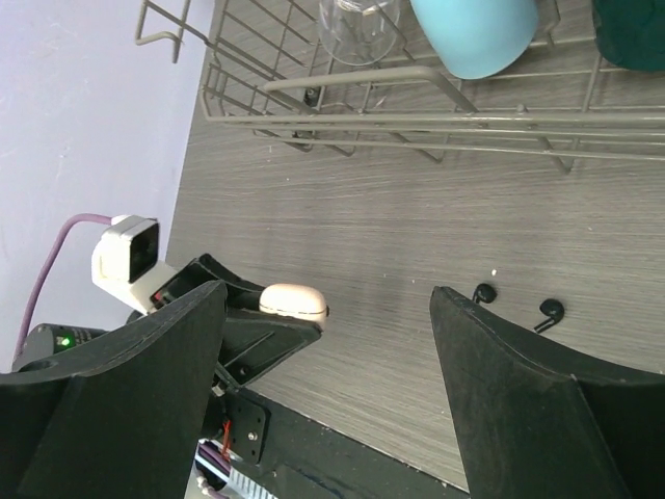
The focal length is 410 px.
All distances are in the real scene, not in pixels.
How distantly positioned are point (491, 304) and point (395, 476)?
0.617 feet

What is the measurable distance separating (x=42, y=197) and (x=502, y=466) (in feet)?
2.47

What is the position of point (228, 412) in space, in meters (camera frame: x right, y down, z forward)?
(-0.141, 0.217, 0.539)

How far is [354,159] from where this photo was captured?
48.0 centimetres

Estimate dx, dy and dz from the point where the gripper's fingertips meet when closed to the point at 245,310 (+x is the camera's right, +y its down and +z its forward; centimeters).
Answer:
(-6.7, 3.0, 17.1)

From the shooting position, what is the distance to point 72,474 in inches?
2.65

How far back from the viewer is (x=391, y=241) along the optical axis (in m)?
0.43

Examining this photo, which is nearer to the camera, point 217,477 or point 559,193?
point 559,193

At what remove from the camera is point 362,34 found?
371mm

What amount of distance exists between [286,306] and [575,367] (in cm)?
25.8

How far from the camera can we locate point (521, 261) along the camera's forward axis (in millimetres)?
344

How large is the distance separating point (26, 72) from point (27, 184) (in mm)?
169

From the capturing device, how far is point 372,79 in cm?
21.1

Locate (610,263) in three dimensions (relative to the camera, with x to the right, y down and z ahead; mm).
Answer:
(208, 11, 303)

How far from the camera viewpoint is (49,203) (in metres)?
0.65

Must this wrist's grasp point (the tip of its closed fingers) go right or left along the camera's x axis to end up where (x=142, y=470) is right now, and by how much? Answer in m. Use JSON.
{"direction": "left", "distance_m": 0.039}

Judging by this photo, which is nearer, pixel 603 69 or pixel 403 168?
pixel 603 69

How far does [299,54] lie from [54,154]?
42.6 centimetres

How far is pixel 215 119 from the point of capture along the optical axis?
0.40 m

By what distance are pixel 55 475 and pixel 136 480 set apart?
0.03 meters

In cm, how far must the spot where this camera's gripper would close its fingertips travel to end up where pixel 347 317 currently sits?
30.7

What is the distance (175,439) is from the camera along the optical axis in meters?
0.10

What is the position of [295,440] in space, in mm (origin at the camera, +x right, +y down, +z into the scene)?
(-45, 221, 469)

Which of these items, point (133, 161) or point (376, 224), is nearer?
point (376, 224)

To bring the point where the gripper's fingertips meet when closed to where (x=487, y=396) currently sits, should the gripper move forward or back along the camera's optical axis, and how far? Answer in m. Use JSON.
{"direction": "back", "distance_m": 0.052}

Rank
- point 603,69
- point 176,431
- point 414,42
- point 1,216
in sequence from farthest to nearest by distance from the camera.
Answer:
point 1,216, point 414,42, point 603,69, point 176,431

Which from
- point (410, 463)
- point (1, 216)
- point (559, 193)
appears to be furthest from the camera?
point (1, 216)
